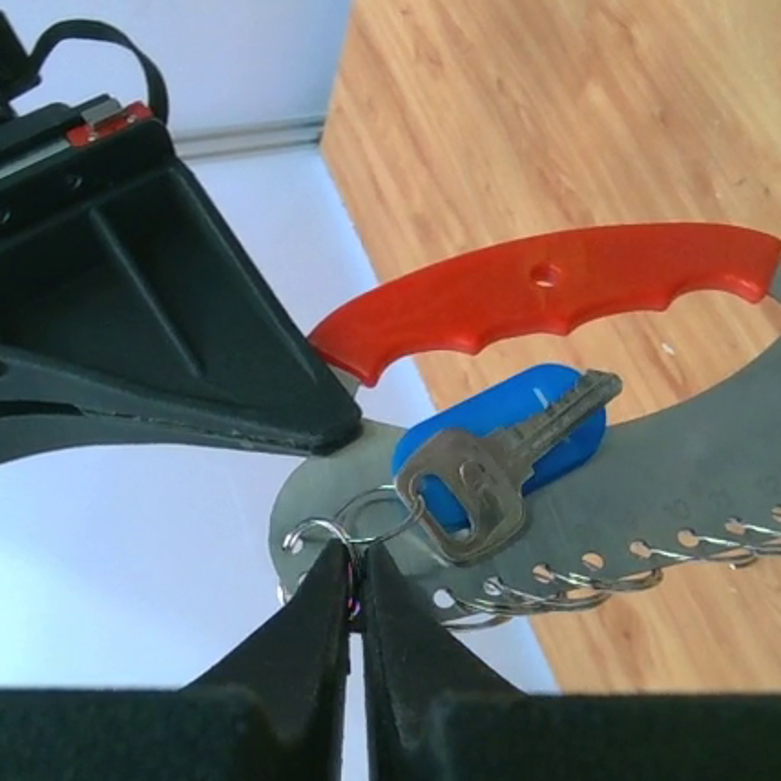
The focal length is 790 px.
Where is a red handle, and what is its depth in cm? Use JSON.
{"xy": [537, 283], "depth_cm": 18.2}
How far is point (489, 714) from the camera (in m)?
0.034
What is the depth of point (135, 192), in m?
0.185
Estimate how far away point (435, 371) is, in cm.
85.7
